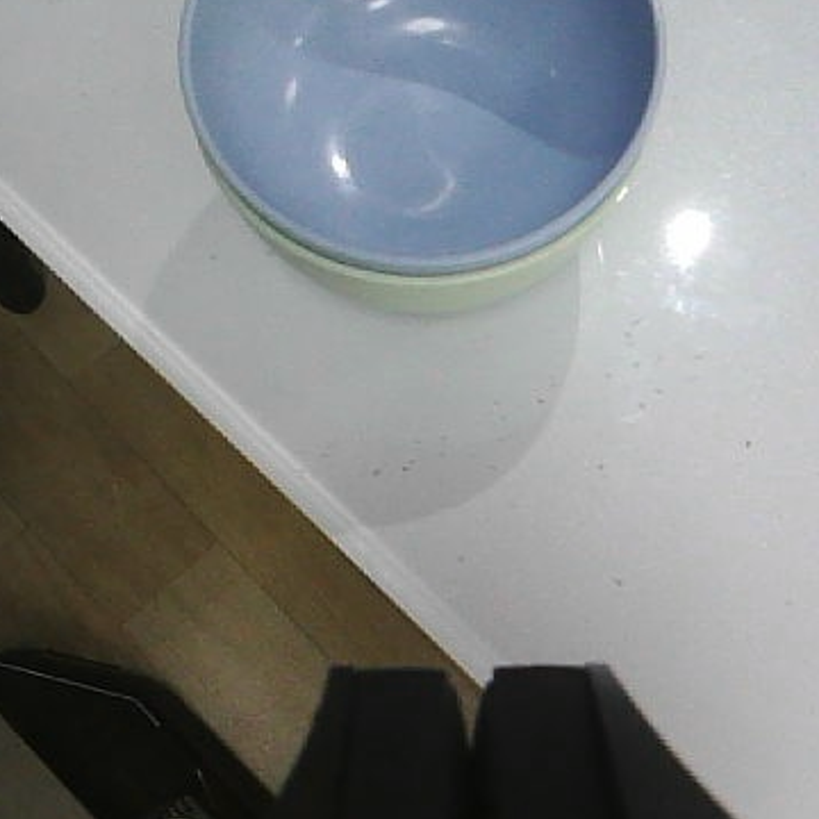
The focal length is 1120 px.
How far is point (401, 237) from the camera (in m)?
0.35
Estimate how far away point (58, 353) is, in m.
1.23
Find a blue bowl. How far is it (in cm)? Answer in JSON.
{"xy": [424, 103], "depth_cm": 37.0}
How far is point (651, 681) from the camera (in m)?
0.33
